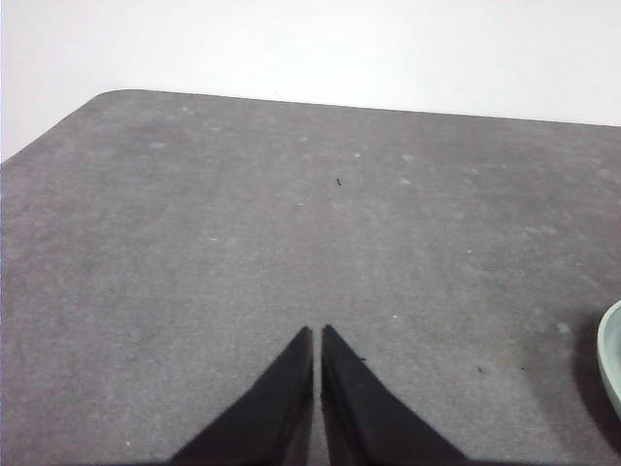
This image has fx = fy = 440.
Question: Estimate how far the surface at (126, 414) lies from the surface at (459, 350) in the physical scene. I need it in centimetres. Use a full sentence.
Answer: Taking depth into account, the surface at (459, 350) and the surface at (126, 414) are 19.7 centimetres apart.

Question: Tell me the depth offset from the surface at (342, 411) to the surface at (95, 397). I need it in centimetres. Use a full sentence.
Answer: The depth of the surface at (95, 397) exceeds that of the surface at (342, 411) by 14.8 centimetres.

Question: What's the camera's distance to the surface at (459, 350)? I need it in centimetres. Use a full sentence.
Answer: The camera sees the surface at (459, 350) at a depth of 28.3 centimetres.

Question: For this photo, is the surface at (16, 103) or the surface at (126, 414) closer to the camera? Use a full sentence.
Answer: In this photo, of the surface at (16, 103) and the surface at (126, 414), the one closer to the camera is the surface at (126, 414).

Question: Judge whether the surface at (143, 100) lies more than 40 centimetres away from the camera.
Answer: Yes.

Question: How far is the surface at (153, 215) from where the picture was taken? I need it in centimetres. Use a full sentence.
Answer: The range from the camera to the surface at (153, 215) is 38.7 centimetres.

